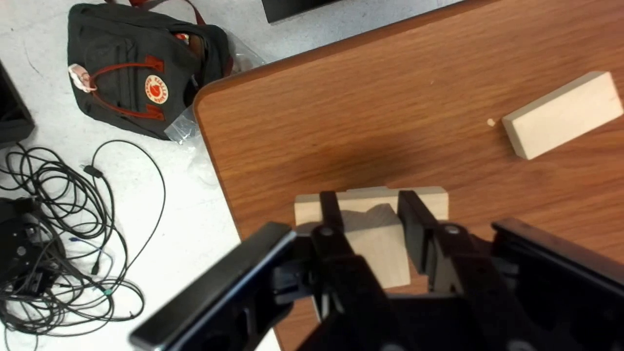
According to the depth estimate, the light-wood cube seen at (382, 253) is 15.9 cm from the camera.
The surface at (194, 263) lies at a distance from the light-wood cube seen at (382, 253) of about 109.3 cm.
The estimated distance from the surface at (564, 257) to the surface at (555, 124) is 13.8 cm.
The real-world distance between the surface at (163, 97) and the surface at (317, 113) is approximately 69.2 cm.
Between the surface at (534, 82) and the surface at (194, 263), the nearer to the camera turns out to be the surface at (534, 82).
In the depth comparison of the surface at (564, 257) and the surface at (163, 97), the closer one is the surface at (564, 257).
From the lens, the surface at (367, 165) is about 24.5 cm away.
